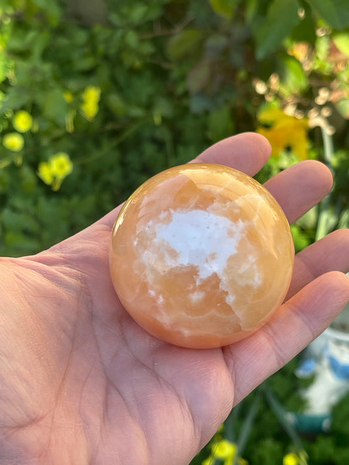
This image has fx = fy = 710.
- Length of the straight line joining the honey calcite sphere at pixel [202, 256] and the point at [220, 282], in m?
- 0.011 m
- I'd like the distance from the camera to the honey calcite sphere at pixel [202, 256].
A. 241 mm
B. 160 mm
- A
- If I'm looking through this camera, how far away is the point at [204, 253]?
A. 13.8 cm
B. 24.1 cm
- B
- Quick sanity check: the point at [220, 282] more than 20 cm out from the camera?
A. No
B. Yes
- B
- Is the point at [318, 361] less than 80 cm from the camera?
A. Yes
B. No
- A
